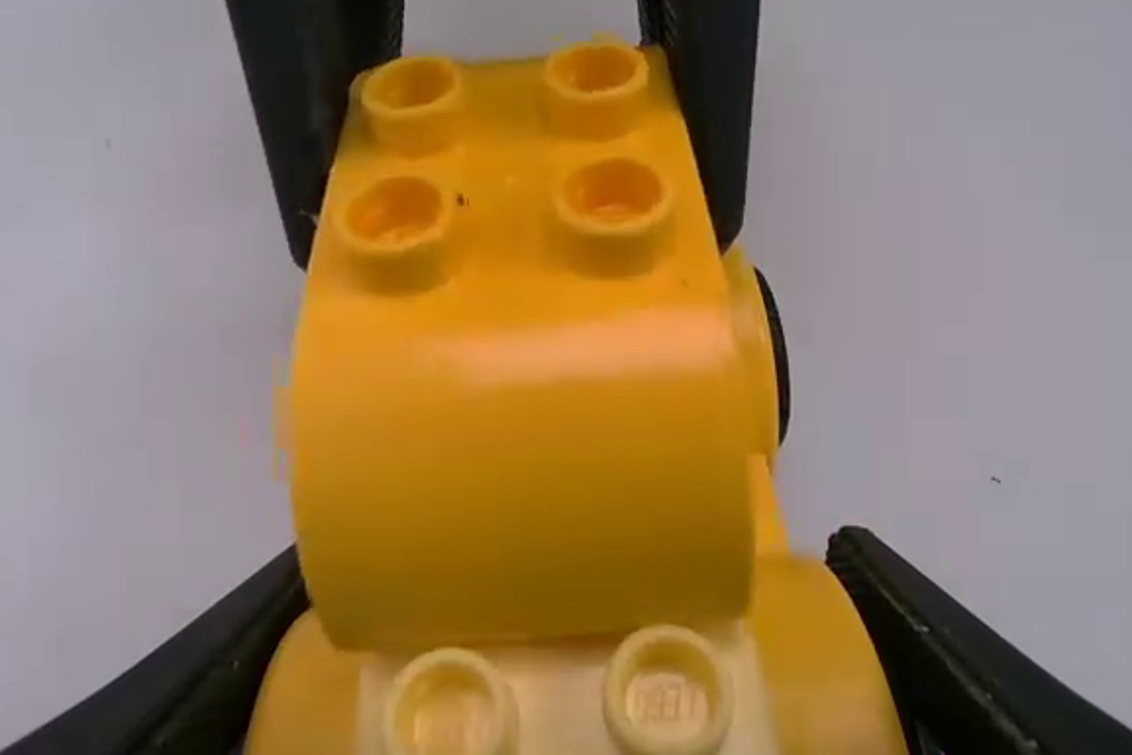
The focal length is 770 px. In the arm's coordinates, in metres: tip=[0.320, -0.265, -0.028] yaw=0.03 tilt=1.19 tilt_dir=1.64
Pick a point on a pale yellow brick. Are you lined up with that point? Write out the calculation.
Pale yellow brick: pixel (562, 730)
Going straight down, the gripper lands at: (581, 577)
Gap right in the image ≈ 0.001 m
Gap up in the image ≈ -0.023 m
Image right, in the arm's axes = (cos(yaw), sin(yaw)) = (cos(0.03), sin(0.03)) = (1.000, 0.030)
Image up, in the arm's axes = (-sin(yaw), cos(yaw)) = (-0.030, 1.000)
Move = gap right × image right + gap up × image up = 0.001 × (1.000, 0.030) + (-0.023) × (-0.030, 1.000) = (0.002, -0.023) m
New position = tip + move = (0.320, -0.265) + (0.002, -0.023) = (0.322, -0.288) m
Length of the move = √(0.002² + (-0.023)²) = 0.023 m
Lined up (within 0.02 m)? 0.023 ≥ 0.02, so no
